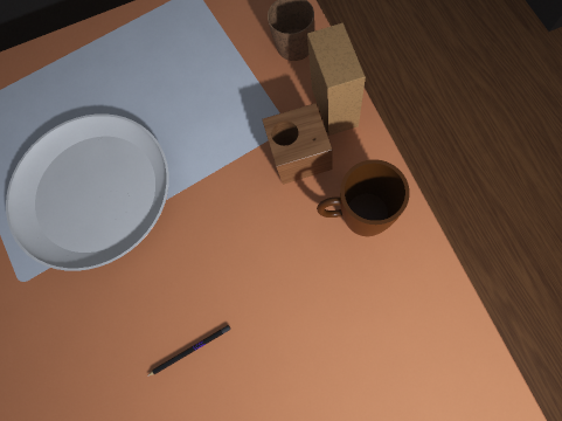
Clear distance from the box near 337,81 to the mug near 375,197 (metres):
0.094 metres
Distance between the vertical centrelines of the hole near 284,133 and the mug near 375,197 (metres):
0.145 metres
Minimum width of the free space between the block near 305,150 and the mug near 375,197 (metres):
0.045 metres
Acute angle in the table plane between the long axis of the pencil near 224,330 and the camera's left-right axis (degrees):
29°
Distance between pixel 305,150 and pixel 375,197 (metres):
0.122 metres
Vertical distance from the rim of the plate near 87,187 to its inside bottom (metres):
0.018 metres
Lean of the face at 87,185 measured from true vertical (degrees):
90°
